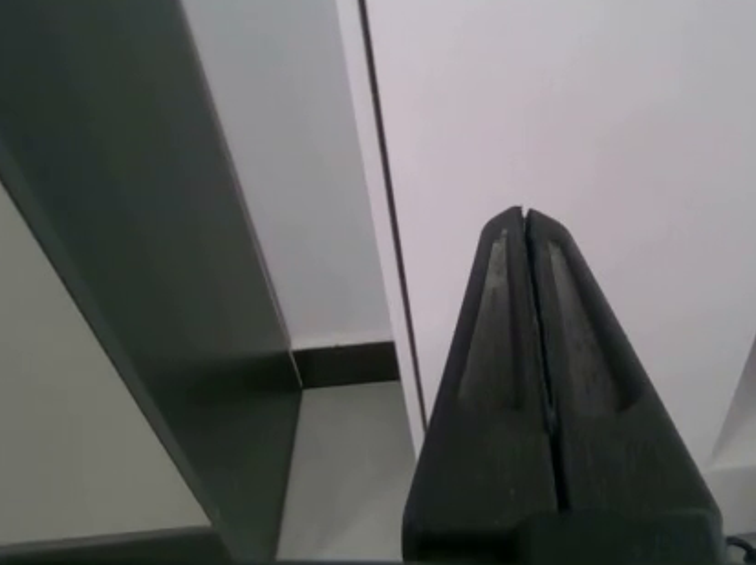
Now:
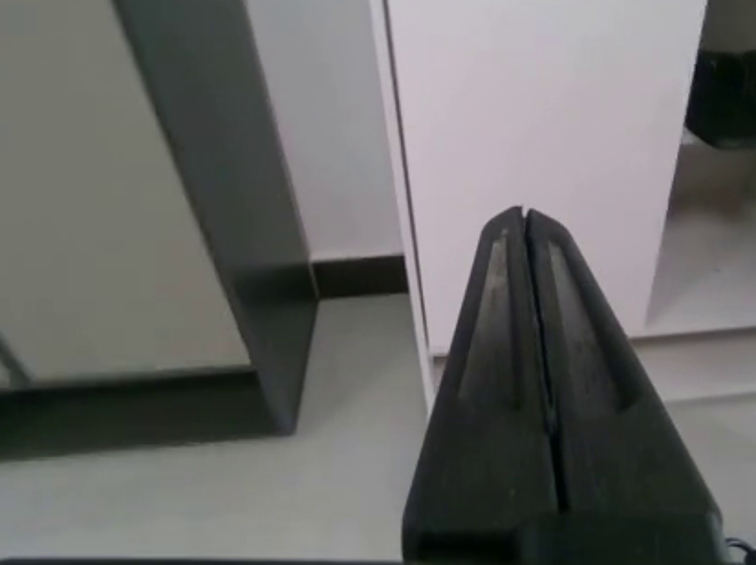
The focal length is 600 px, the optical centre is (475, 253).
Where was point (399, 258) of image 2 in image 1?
[390, 338]
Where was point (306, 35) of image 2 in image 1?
[280, 94]
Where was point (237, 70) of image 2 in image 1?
[189, 148]
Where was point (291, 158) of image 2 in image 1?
[266, 235]
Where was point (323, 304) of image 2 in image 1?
[308, 393]
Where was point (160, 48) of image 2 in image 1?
[60, 158]
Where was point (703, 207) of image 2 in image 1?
out of view
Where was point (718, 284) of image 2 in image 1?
out of view
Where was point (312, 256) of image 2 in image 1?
[292, 344]
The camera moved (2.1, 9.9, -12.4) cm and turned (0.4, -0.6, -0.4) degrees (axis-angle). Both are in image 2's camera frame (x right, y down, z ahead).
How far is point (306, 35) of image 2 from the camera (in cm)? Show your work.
Match in image 1: (280, 94)
Lens distortion: small
Without the rotation = (280, 94) rotated by (-0.4, 0.6, 0.4) degrees = (288, 98)
Parallax in y = 98 - 35 = 63 px
Pixels from centre = 98 - 253 = -155 px
Depth = (focal length × move down - pixels from centre × move ahead) / parallax = (600 × 9.9 - (-155) × (-12.4)) / 63 = (5940 - 1922) / 63 = 4018 / 63 = 63.8 cm
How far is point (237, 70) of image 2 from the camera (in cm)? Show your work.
Match in image 1: (189, 148)
Lens distortion: small
Without the rotation = (189, 148) rotated by (-0.4, 0.6, 0.4) degrees = (198, 151)
Parallax in y = 151 - 70 = 81 px
Pixels from centre = 151 - 253 = -102 px
Depth = (focal length × move down - pixels from centre × move ahead) / parallax = (600 × 9.9 - (-102) × (-12.4)) / 81 = (5940 - 1264.8) / 81 = 4675.2 / 81 = 57.7 cm
